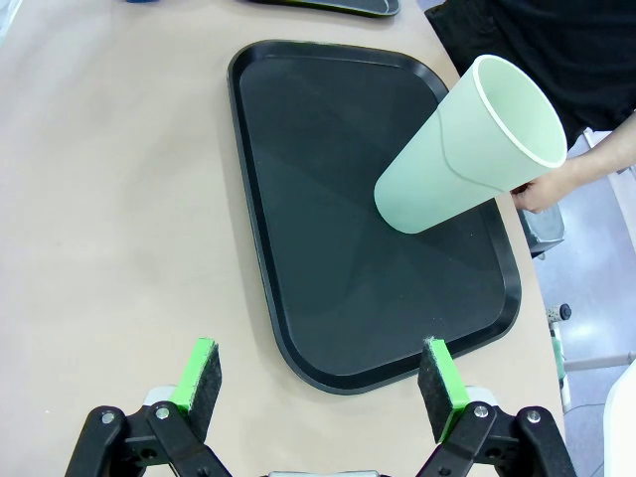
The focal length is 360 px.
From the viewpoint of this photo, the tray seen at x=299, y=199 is 30.2 centimeters away.
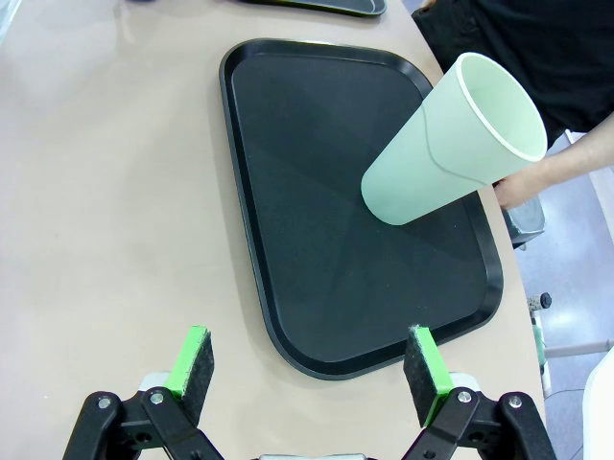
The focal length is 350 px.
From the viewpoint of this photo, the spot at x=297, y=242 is 29.0 centimeters away.
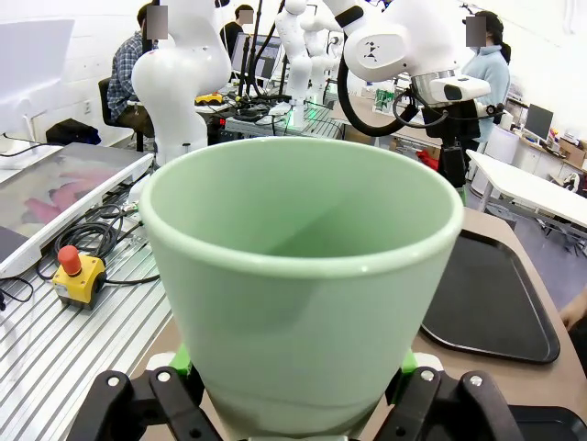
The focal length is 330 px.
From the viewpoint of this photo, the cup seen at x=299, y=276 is 5.3 centimeters away.
